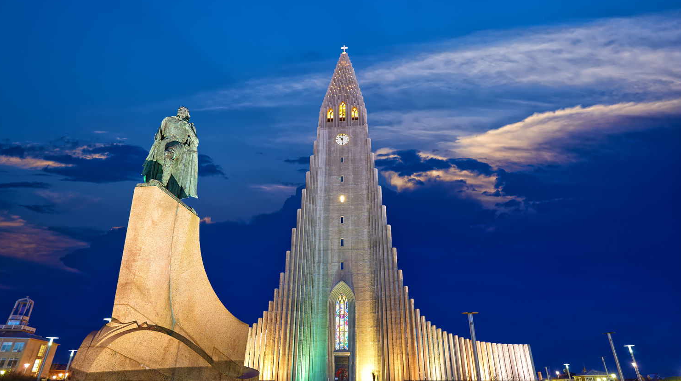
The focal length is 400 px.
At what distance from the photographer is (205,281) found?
29.5 feet

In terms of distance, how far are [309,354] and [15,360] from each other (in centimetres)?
2064

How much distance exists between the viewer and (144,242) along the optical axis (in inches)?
303

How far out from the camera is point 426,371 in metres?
23.7

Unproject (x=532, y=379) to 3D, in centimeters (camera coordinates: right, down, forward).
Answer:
(1552, 1527, 3216)

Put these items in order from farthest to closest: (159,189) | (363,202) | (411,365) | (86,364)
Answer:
(363,202)
(411,365)
(159,189)
(86,364)

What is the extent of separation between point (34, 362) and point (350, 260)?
2414 centimetres

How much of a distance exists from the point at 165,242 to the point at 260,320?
18921 millimetres

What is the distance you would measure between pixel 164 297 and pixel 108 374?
1.72 metres

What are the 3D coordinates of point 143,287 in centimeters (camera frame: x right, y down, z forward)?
(-367, 180, 739)

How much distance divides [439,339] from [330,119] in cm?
1875

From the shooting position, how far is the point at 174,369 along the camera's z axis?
690 cm

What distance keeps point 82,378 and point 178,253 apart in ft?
9.35

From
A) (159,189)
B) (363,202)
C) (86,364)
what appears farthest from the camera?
(363,202)

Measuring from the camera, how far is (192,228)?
9140mm

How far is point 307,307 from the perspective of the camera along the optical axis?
85.9ft

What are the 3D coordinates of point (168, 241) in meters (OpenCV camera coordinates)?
(-3.56, 1.06, 8.23)

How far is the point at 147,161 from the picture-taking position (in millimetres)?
8946

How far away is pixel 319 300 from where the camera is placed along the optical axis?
26.9 metres

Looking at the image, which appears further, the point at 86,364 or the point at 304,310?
the point at 304,310

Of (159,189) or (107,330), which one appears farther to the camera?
(159,189)

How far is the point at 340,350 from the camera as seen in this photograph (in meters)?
25.8
